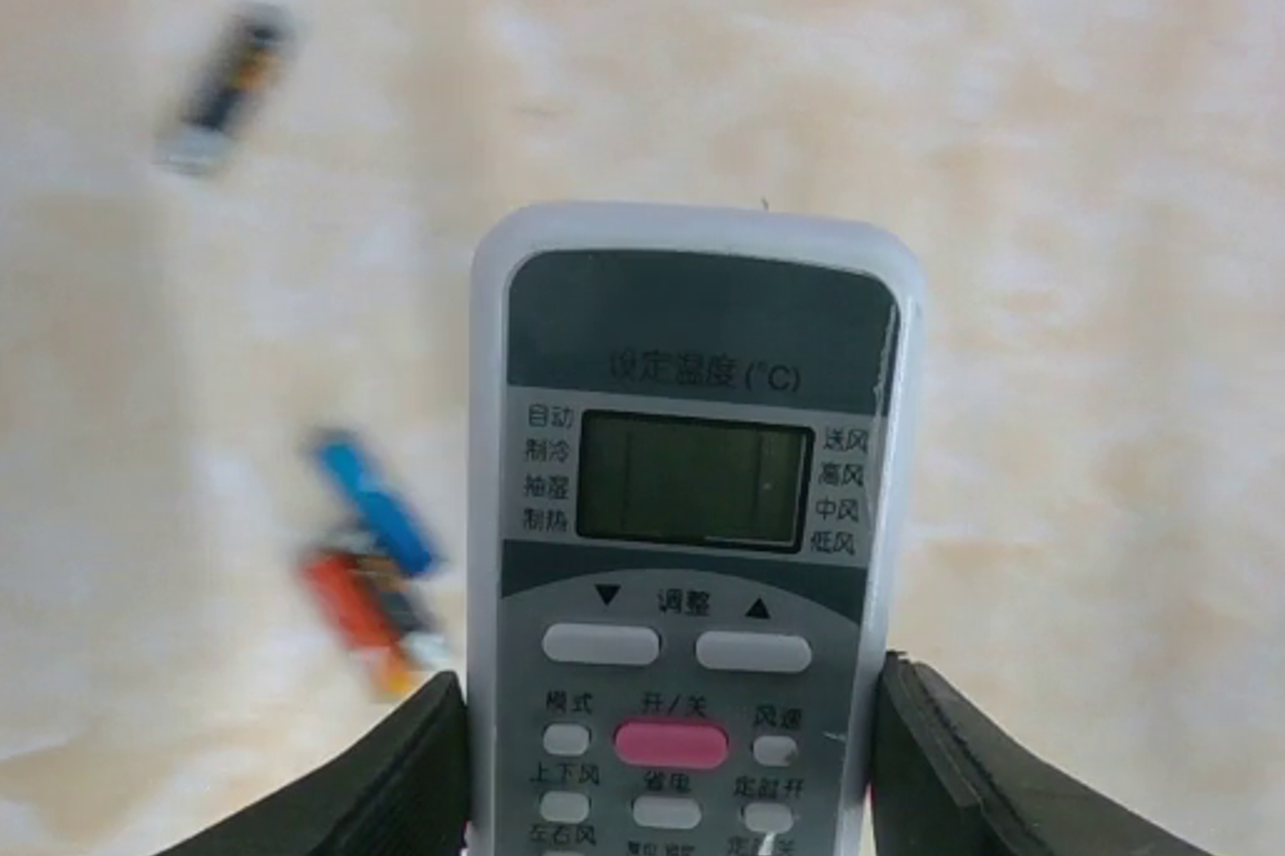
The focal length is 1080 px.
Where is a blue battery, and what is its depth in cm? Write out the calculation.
Position in the image: (385, 515)
Edge pixels: (322, 433), (428, 572)
Size in pixels = √((428 − 322)² + (572 − 433)²) = 175 px
Actual size ≈ 4.4 cm
Distance from the camera = focal length × actual size / size in pixels = 1080 × 4.4 / 175 = 27.2 cm
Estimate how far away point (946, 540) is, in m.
0.37
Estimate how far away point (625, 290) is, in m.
0.12
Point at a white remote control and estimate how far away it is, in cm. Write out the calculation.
Position in the image: (694, 338)
Edge pixels: (470, 662), (871, 688)
Size in pixels = √((871 − 470)² + (688 − 662)²) = 402 px
Actual size ≈ 5.0 cm
Distance from the camera = focal length × actual size / size in pixels = 1080 × 5.0 / 402 = 13.4 cm
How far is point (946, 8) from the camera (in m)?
0.34
